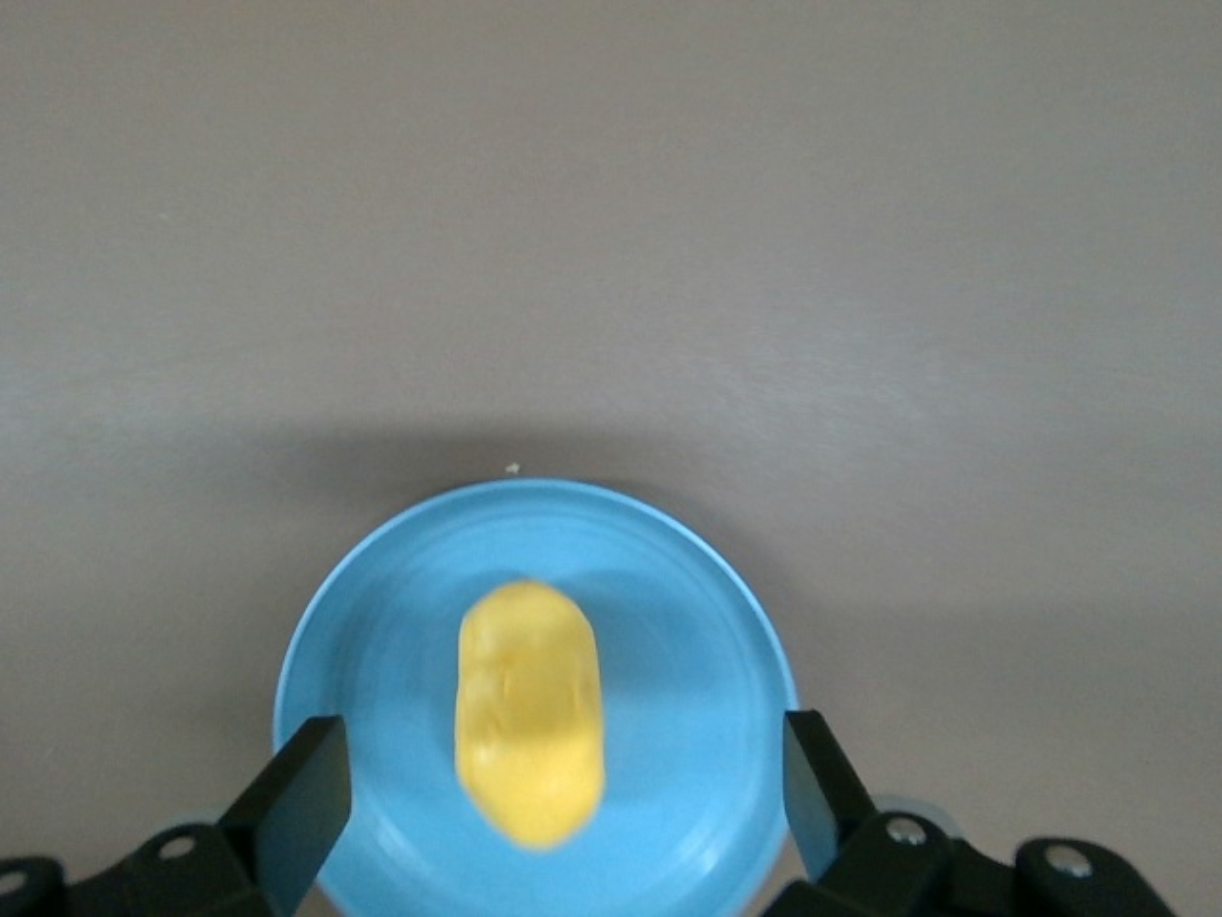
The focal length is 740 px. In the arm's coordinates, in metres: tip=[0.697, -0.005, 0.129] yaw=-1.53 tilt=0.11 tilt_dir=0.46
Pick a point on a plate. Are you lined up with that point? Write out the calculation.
Plate: pixel (365, 633)
Spot straight below the gripper: (599, 609)
Error right in the picture ≈ -0.091 m
Error up in the picture ≈ -0.007 m
Picture right, in the arm's axes = (cos(yaw), sin(yaw)) = (cos(-1.53), sin(-1.53)) = (0.041, -0.999)
Picture up, in the arm's axes = (-sin(yaw), cos(yaw)) = (0.999, 0.041)
Move = error right × picture right + error up × picture up = -0.091 × (0.041, -0.999) + (-0.007) × (0.999, 0.041) = (-0.011, 0.091) m
Goal = tip + move = (0.697, -0.005) + (-0.011, 0.091) = (0.686, 0.086) m
Length of the move = √((-0.011)² + 0.091²) = 0.092 m
Lined up (within 0.02 m)? 0.092 ≥ 0.02, so no
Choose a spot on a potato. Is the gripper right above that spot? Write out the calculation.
Potato: pixel (531, 713)
Spot straight below the gripper: (599, 609)
Error right in the picture ≈ -0.020 m
Error up in the picture ≈ -0.025 m
Picture right, in the arm's axes = (cos(yaw), sin(yaw)) = (cos(-1.53), sin(-1.53)) = (0.041, -0.999)
Picture up, in the arm's axes = (-sin(yaw), cos(yaw)) = (0.999, 0.041)
Move = error right × picture right + error up × picture up = -0.020 × (0.041, -0.999) + (-0.025) × (0.999, 0.041) = (-0.026, 0.019) m
Goal = tip + move = (0.697, -0.005) + (-0.026, 0.019) = (0.671, 0.014) m
Length of the move = √((-0.026)² + 0.019²) = 0.032 m
Lined up (within 0.02 m)? 0.032 ≥ 0.02, so no
